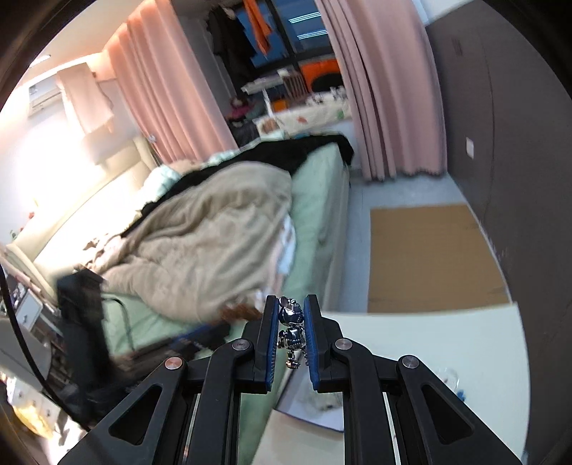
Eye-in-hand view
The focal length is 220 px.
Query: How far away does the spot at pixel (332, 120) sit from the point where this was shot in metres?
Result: about 1.41 m
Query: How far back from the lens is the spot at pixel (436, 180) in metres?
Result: about 1.34 m
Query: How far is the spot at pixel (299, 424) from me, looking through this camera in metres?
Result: about 0.26 m
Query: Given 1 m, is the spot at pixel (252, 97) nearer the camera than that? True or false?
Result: false
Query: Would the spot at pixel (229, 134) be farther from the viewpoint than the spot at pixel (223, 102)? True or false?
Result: false
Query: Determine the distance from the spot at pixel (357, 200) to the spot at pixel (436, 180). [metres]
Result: about 0.68 m
